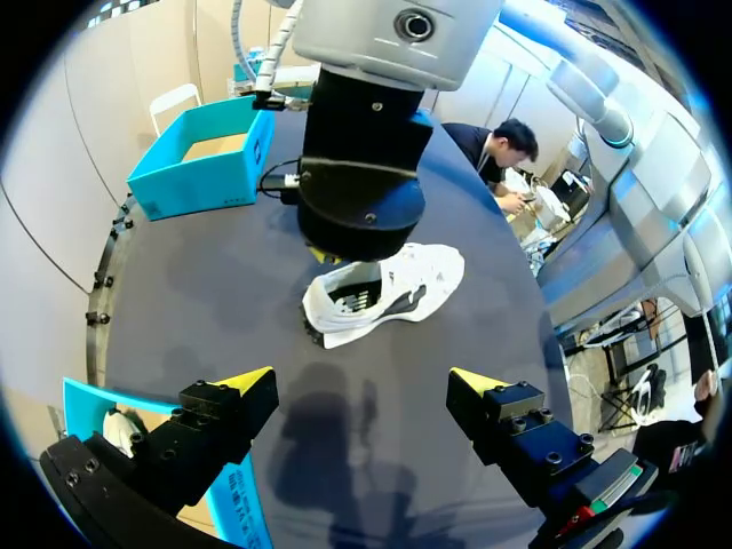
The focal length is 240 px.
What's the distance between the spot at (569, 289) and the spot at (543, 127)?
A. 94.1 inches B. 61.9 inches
A. 94.1 inches
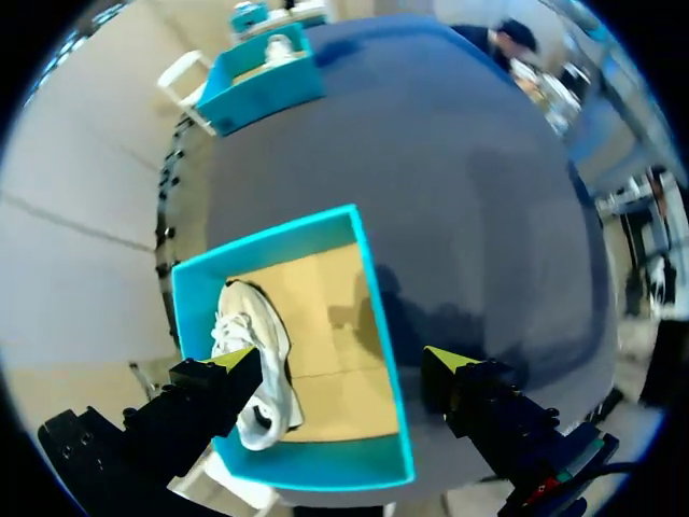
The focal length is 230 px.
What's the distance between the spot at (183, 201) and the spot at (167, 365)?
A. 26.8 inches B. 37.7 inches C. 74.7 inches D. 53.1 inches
D. 53.1 inches
